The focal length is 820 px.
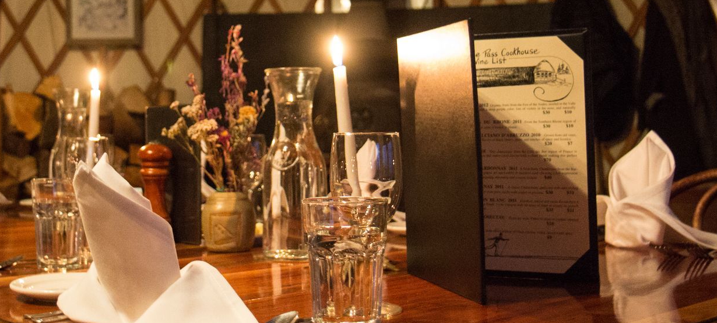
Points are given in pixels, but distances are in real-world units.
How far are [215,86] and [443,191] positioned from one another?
138 inches

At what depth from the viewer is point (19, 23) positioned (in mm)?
4181

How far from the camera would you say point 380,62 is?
3.85m

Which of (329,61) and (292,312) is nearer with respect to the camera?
(292,312)

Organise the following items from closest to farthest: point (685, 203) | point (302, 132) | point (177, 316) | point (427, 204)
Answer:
point (177, 316)
point (427, 204)
point (302, 132)
point (685, 203)

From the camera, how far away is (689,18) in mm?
3756

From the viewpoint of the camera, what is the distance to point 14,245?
117 cm

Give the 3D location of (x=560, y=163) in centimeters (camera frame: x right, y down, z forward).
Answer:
(21, 0, 89)

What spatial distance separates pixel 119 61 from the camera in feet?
14.1

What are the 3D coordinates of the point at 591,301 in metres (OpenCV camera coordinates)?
(0.21, 0.12, 0.76)

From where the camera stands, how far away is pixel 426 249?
2.85 feet

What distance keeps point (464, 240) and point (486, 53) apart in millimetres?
247

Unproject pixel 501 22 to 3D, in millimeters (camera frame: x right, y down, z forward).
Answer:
(705, -688, 4096)

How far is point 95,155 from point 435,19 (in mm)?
3181

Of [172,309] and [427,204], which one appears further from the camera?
[427,204]

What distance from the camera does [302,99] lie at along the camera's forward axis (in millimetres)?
1053

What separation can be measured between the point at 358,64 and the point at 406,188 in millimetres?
2976

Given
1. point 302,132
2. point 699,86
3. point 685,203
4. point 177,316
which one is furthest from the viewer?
point 699,86

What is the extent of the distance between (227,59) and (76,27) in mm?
3352

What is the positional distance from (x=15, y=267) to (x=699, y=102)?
3.33m

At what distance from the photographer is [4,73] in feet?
13.6

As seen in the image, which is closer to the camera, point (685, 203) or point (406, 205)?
point (406, 205)

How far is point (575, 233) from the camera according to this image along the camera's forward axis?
879mm
